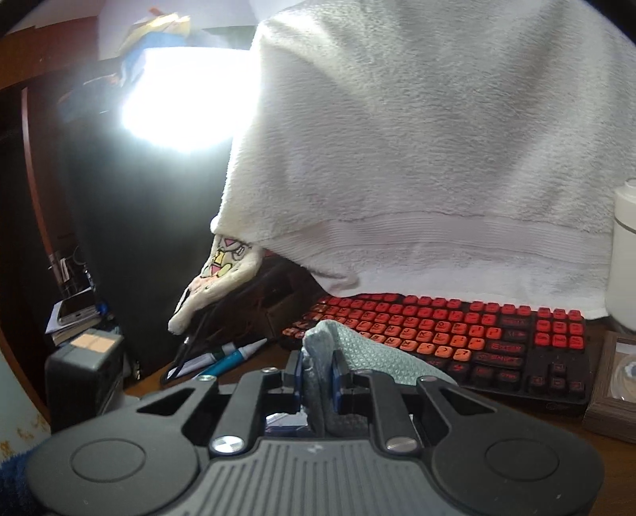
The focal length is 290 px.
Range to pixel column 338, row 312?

about 336 mm

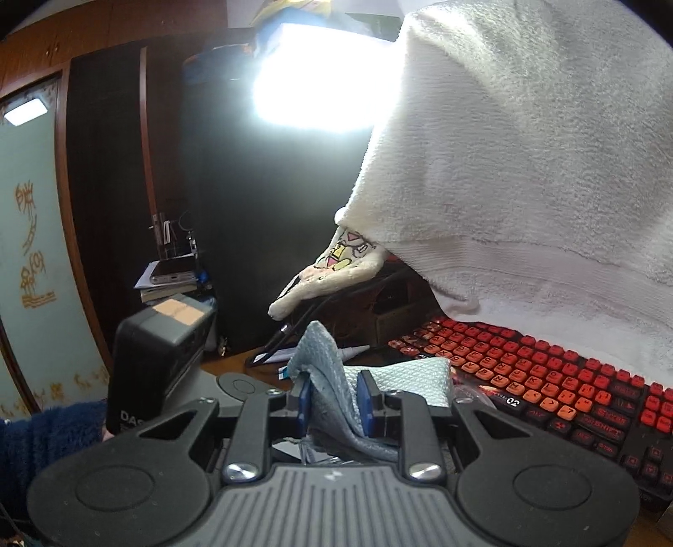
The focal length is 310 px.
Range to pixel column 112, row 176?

about 1073 mm

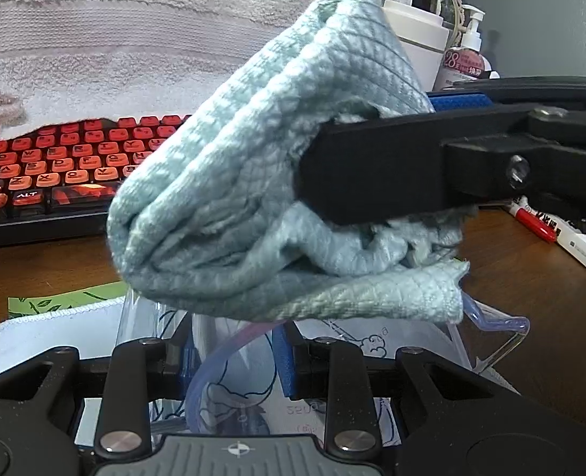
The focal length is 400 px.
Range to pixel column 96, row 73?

about 268 mm

